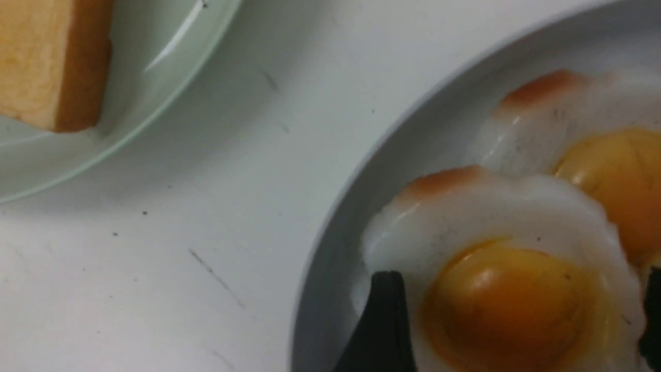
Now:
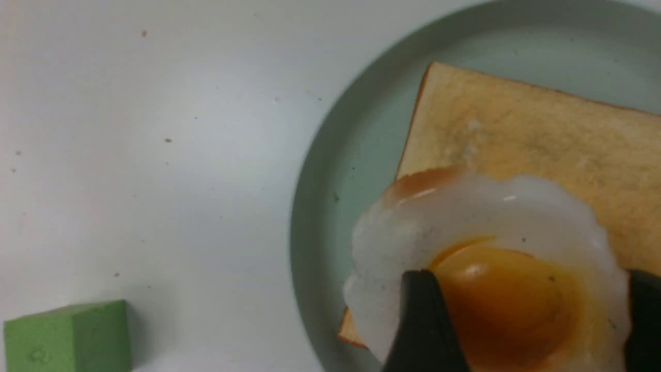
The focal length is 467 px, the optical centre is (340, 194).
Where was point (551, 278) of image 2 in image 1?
moved
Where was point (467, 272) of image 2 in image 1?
moved
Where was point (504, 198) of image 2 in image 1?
moved
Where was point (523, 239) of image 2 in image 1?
moved
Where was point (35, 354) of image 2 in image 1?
out of view
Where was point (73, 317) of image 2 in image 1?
out of view
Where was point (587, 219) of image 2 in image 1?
moved
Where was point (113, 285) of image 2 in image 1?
out of view
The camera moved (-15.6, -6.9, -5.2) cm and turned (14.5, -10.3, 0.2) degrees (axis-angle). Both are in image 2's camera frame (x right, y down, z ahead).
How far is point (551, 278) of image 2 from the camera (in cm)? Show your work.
Match in image 1: it moved, so can't triangulate
Depth by eye ≈ 11.5 cm
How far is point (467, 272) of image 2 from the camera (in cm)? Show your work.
Match in image 1: it moved, so can't triangulate
Depth by eye ≈ 11.7 cm
